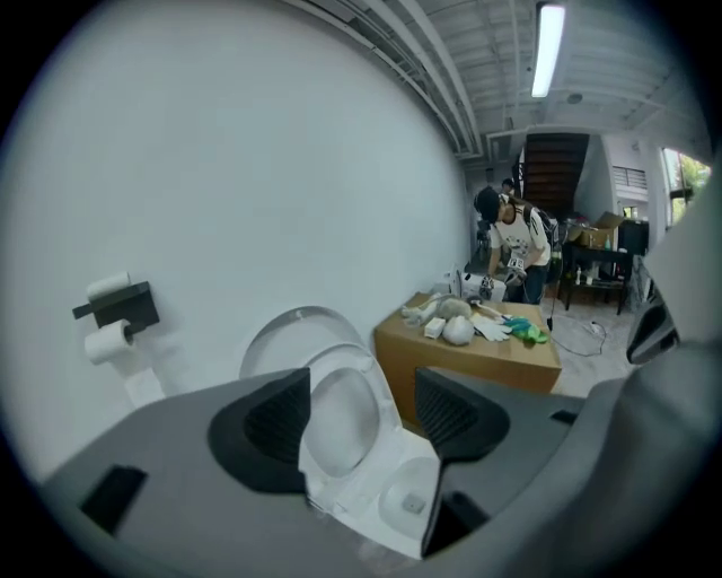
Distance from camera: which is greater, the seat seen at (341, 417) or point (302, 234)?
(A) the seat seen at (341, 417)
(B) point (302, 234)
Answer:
(B)
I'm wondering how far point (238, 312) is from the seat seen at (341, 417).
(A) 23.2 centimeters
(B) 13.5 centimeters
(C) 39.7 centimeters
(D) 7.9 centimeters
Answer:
(C)
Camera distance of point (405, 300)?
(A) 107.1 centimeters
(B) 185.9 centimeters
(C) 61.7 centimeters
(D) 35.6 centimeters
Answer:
(A)
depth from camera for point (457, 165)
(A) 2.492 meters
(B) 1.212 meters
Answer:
(A)
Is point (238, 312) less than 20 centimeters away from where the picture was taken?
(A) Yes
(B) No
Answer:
(B)
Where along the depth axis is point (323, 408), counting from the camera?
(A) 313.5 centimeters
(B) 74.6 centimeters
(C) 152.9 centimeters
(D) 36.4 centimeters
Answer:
(D)
